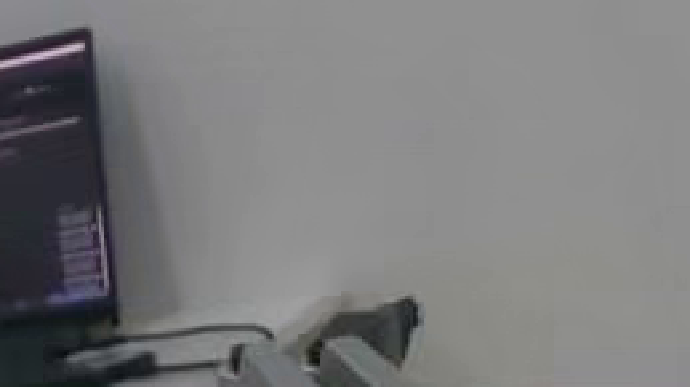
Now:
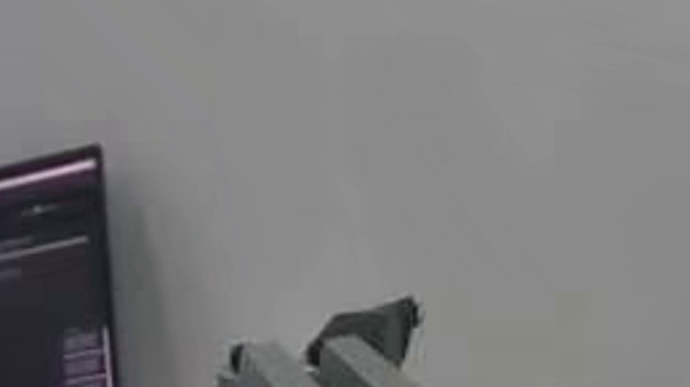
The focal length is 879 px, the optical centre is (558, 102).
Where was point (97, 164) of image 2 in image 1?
[86, 46]
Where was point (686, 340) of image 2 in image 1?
[664, 222]
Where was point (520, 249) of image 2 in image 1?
[505, 133]
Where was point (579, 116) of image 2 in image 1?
[564, 2]
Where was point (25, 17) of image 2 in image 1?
out of view
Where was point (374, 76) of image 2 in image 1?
out of view
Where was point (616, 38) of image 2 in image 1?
out of view
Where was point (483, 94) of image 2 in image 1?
out of view
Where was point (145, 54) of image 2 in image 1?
out of view
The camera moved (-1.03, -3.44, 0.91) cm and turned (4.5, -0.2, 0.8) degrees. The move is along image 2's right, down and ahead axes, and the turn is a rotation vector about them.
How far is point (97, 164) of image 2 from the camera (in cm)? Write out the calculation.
In image 1: (86, 46)
Lens distortion: small
Corrected for the turn = (86, 46) rotated by (-4.5, 0.2, -0.8) degrees = (90, 122)
Shift in y = 122 - 164 = -42 px
Pixels from centre = 122 - 102 = 20 px
Depth = (focal length * move down - pixels from centre * move ahead) / shift = (879 * (-3.44) - 20 * 0.91) / (-42) = (-3023.76 - 18.2) / (-42) = -3041.96 / (-42) = 72.4 cm
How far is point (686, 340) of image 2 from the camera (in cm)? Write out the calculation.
In image 1: (664, 222)
Lens distortion: small
Corrected for the turn = (664, 222) rotated by (-4.5, 0.2, -0.8) degrees = (671, 292)
Shift in y = 292 - 340 = -48 px
Pixels from centre = 292 - 102 = 190 px
Depth = (focal length * move down - pixels from centre * move ahead) / shift = (879 * (-3.44) - 190 * 0.91) / (-48) = (-3023.76 - 172.9) / (-48) = -3196.66 / (-48) = 66.6 cm
